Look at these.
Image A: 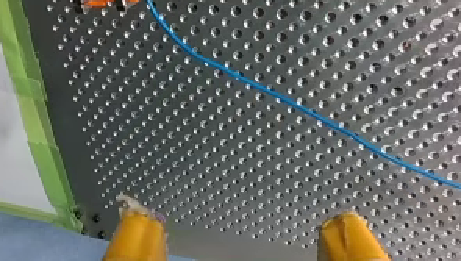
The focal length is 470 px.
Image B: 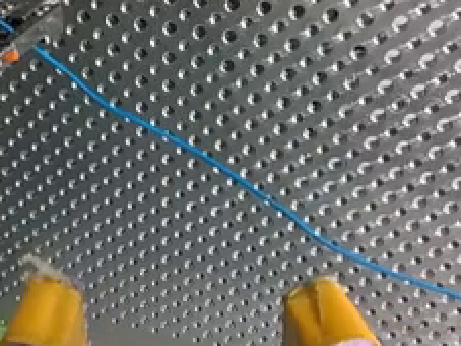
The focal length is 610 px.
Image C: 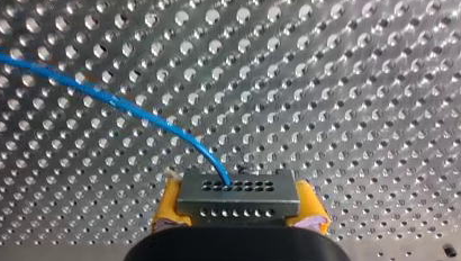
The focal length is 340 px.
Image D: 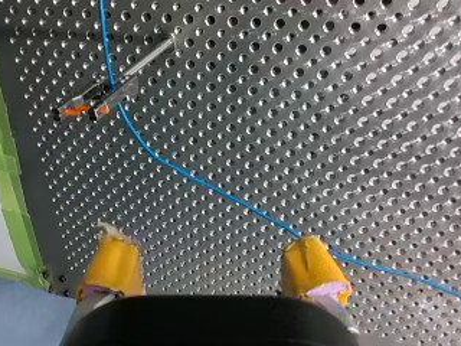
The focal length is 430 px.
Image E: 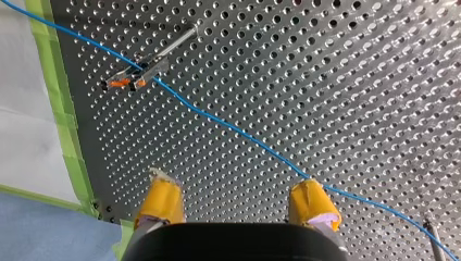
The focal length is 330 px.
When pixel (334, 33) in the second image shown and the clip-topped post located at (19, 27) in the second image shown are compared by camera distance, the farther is pixel (334, 33) in the second image shown.
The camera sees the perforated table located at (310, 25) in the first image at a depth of sixteen inches.
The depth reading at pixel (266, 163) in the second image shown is eighteen inches.
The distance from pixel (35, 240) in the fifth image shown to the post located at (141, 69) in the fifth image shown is twenty-eight inches.
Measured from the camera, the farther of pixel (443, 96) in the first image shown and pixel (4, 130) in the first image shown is pixel (4, 130) in the first image shown.
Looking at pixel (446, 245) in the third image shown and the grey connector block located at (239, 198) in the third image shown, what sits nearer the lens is the grey connector block located at (239, 198) in the third image shown.
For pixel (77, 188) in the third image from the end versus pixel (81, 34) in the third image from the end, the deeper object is pixel (77, 188) in the third image from the end.
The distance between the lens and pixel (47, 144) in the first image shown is twenty-three inches.
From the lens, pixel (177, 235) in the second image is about twenty inches away.
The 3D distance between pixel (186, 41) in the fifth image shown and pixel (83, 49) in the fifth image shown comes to six inches.
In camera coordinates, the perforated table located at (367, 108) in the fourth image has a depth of fifteen inches.
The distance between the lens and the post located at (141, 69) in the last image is twelve inches.
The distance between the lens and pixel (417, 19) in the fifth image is thirteen inches.
